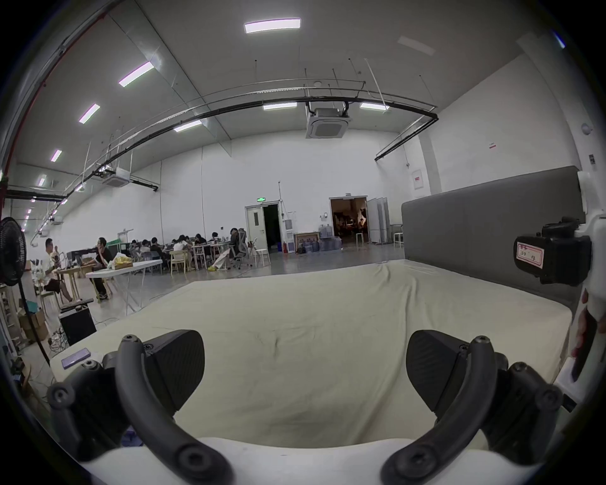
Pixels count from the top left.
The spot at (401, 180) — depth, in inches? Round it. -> ~281 in
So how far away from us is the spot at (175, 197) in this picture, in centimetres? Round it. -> ~680 cm
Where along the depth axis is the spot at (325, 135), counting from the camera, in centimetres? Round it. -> ~422 cm
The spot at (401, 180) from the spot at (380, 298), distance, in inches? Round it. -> ~323 in
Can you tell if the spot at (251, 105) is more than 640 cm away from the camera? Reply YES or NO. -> NO
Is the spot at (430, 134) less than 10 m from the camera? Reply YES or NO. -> YES
